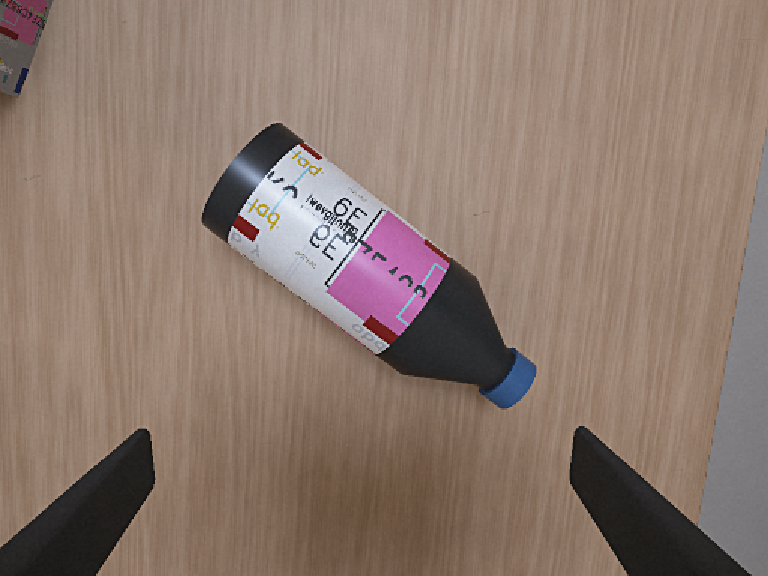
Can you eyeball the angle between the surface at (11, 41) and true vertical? approximately 0 degrees
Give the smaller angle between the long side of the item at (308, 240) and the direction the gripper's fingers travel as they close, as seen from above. approximately 37 degrees
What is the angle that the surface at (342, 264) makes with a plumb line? approximately 87 degrees
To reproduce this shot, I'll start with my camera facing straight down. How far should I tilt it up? approximately 8 degrees
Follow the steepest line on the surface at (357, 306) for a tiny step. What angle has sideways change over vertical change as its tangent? approximately 65 degrees
